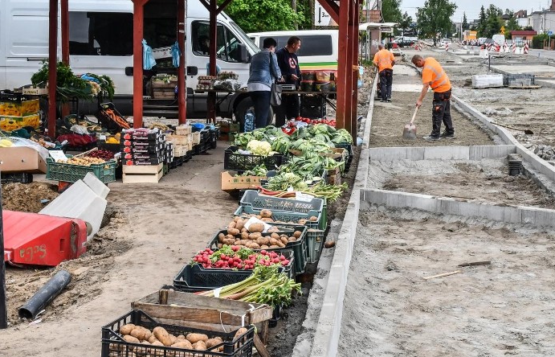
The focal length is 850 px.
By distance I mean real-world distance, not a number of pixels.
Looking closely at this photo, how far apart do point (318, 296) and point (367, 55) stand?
5652cm

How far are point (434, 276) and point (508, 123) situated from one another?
45.3ft

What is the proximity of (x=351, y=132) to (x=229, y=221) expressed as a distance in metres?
6.40

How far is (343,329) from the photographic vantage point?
253 inches

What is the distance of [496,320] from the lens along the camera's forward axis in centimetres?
674

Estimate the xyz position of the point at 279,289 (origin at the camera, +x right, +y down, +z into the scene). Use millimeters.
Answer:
(12, 817, 6217)

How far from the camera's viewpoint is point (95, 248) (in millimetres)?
8966

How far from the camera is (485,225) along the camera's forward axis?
10197mm

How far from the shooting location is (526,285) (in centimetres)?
770

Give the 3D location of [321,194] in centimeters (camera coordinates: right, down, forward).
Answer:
(51, 19, 971)

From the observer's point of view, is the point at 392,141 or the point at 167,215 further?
the point at 392,141

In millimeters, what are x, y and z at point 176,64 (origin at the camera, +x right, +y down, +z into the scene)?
(-1919, -2155, 16025)

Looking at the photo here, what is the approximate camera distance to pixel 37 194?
36.6 feet

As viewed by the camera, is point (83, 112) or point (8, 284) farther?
point (83, 112)

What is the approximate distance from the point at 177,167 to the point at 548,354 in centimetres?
849

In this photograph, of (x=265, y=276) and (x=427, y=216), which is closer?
(x=265, y=276)

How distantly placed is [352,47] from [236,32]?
11.6ft

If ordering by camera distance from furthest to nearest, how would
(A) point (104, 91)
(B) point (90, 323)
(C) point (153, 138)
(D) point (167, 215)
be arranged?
1. (A) point (104, 91)
2. (C) point (153, 138)
3. (D) point (167, 215)
4. (B) point (90, 323)

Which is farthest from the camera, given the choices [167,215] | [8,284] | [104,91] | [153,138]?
[104,91]

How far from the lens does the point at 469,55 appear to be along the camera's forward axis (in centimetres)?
7728

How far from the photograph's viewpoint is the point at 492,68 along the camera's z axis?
47.7 metres

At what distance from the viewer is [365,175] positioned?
12712 mm

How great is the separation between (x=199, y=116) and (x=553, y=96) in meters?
15.3
